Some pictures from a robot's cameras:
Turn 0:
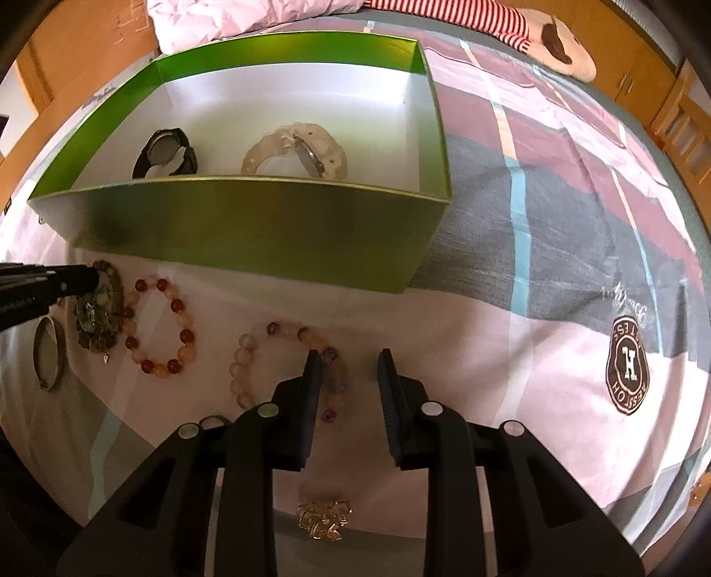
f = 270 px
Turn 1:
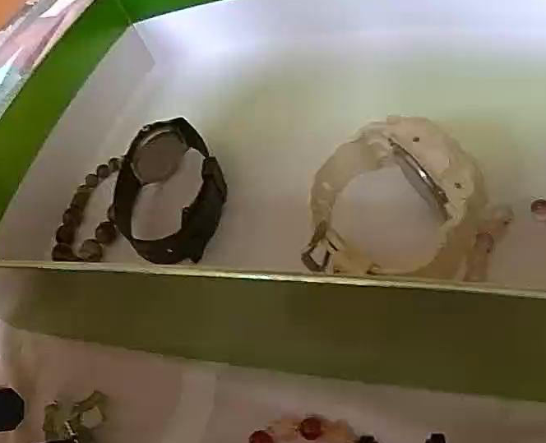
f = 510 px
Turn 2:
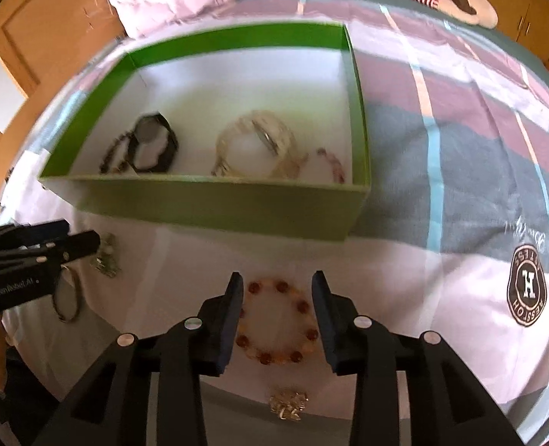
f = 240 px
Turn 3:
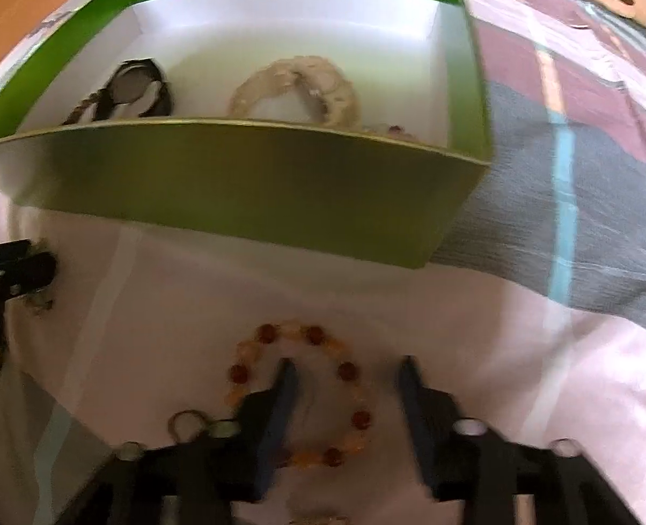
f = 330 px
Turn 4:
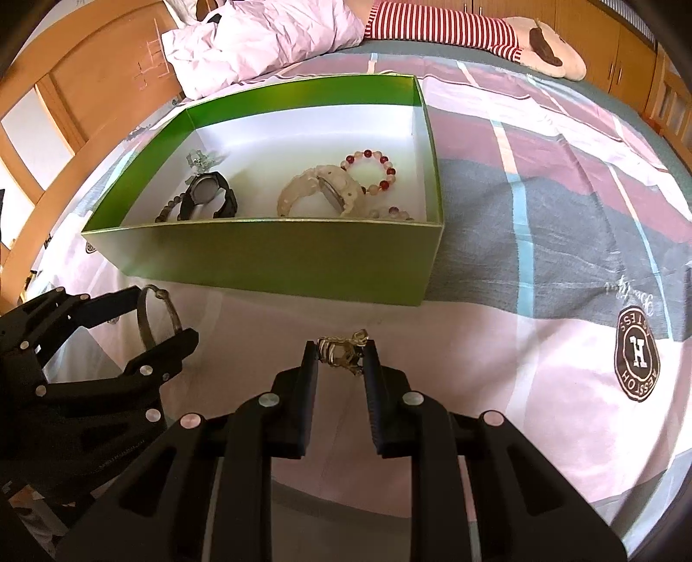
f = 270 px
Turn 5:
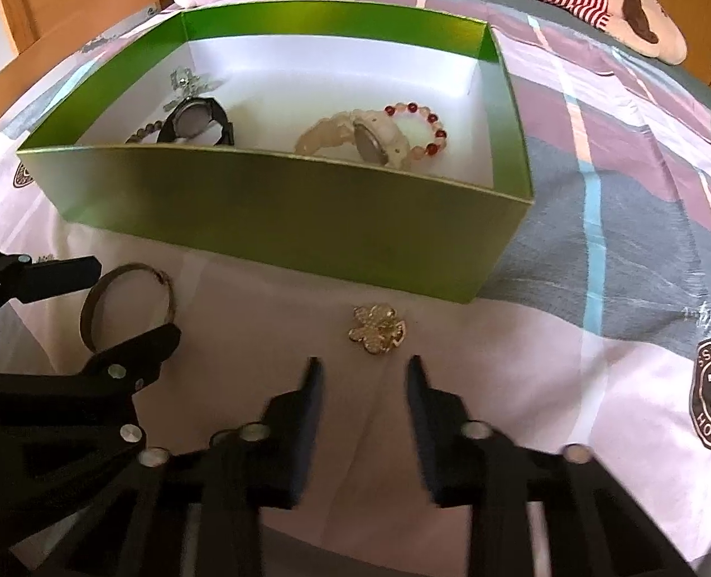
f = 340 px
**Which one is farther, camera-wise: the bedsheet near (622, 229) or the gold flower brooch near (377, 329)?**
It would be the bedsheet.

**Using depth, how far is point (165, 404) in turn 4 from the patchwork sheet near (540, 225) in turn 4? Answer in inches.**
roughly 12.5 inches

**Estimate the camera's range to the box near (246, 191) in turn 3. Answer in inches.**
Estimated at 4.2 inches.

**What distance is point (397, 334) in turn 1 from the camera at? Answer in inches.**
It's about 4.7 inches away.

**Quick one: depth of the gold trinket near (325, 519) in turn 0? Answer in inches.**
Its depth is about 3.3 inches.

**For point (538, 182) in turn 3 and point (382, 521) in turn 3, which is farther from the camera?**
I'd go with point (538, 182) in turn 3.

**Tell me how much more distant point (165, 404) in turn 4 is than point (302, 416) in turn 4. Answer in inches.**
Point (165, 404) in turn 4 is farther by 2.7 inches.

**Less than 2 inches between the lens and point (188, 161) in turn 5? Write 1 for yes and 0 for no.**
0

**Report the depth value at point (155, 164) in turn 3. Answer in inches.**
3.9 inches or so.

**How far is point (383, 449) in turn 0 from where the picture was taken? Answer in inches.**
It's 4.4 inches away.

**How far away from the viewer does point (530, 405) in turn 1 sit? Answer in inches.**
Roughly 5.3 inches from the viewpoint.

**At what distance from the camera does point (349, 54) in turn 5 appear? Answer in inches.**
It's roughly 9.4 inches from the lens.

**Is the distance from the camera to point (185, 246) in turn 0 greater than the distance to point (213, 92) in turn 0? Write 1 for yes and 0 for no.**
0

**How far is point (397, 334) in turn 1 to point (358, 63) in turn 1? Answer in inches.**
Looks like 7.3 inches.

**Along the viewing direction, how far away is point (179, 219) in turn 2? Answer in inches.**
Roughly 6.5 inches.

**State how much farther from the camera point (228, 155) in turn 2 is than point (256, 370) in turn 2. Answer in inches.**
2.6 inches.

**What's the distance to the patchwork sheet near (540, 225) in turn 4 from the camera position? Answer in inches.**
6.8 inches or so.

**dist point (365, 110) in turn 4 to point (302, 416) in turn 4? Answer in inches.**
approx 10.8 inches

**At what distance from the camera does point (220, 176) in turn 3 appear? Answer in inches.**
Depth: 3.9 inches.

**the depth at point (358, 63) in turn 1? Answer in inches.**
The camera is 10.4 inches from point (358, 63) in turn 1.

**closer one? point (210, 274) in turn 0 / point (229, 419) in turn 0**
The nearer one is point (229, 419) in turn 0.

